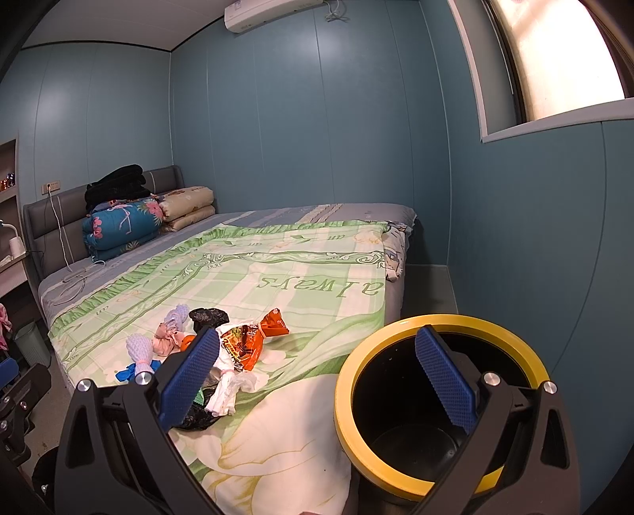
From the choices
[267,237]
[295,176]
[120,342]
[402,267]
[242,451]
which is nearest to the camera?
[242,451]

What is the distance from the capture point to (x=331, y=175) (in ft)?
5.85

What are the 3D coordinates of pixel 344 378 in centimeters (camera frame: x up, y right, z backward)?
(-14.0, 3.0, -25.5)

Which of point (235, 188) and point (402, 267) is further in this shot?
point (235, 188)

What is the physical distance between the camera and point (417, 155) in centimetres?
149.6

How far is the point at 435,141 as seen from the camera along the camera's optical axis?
1.41m

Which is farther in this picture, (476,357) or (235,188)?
(235,188)

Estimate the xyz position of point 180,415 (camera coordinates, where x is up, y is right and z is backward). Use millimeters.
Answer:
(-64, -56, -71)

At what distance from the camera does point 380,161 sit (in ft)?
5.28

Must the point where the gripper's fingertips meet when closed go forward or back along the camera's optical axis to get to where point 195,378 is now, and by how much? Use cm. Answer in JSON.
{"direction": "back", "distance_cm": 4.0}

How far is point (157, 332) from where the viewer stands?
0.39 m

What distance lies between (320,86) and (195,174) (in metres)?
1.58

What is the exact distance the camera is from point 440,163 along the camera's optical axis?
4.761 feet

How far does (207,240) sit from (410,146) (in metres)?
1.44

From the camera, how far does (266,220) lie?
158.2cm

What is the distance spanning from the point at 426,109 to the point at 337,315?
5.201 ft

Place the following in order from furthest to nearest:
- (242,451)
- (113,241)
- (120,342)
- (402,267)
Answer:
(113,241) > (402,267) > (120,342) > (242,451)

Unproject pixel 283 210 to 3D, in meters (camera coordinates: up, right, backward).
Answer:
(0.369, -0.278, -1.893)

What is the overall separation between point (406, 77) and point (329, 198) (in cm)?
112.6

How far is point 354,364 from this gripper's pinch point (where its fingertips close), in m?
0.18

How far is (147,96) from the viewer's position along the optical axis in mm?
1743

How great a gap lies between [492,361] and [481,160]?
81.1 centimetres

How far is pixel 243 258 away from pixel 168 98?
8.781 feet

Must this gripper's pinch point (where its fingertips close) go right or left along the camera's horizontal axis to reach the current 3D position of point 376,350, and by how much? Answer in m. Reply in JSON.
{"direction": "right", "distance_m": 0.076}

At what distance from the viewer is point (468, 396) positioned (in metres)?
0.07

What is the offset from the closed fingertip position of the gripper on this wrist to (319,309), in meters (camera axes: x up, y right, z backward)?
(-0.078, 0.001, -0.393)

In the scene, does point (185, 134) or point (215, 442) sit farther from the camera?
point (185, 134)
